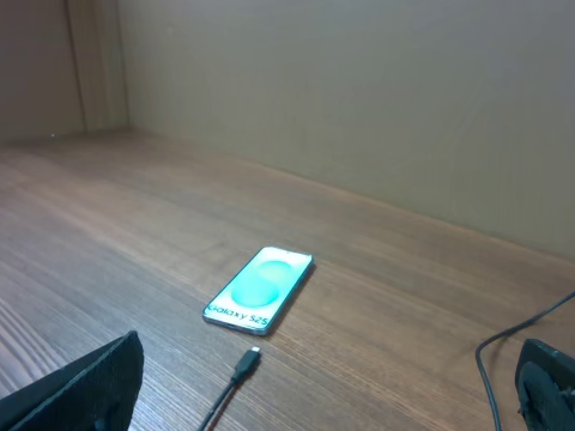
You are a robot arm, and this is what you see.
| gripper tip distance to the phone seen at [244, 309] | 302 mm |
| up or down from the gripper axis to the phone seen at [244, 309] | down |
